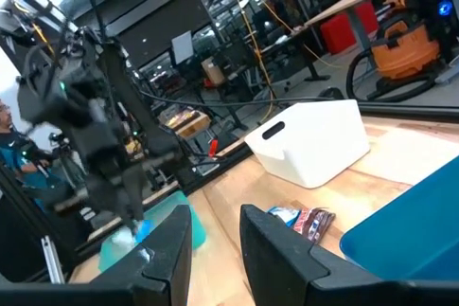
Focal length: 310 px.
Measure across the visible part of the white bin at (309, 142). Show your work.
Actual size ≈ 18.8 cm
Opposite edges: (268, 171), (358, 110)
Size in pixels = √((358 − 268)² + (171 − 110)²) = 109 px
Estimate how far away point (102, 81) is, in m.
0.452
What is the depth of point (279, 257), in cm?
7.1
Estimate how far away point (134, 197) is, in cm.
38.7
